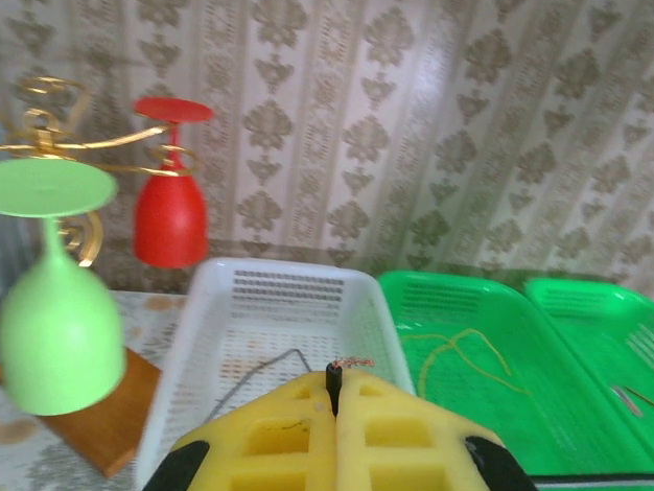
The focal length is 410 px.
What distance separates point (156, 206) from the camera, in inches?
~16.7 in
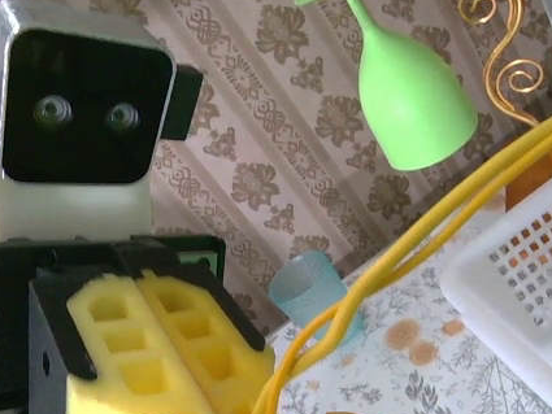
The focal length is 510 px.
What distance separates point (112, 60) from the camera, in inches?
~4.9 in
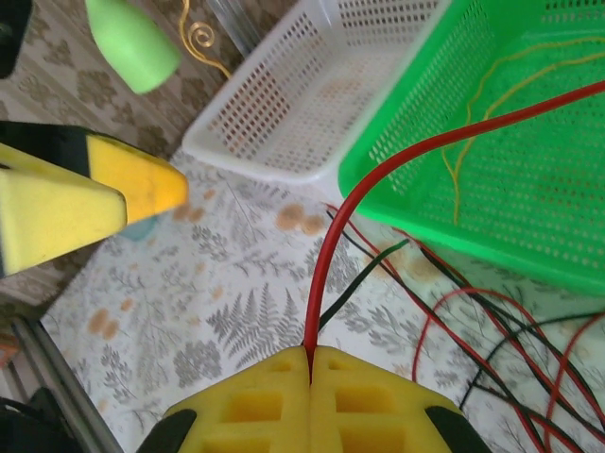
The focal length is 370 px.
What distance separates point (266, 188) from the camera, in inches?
~20.7 in
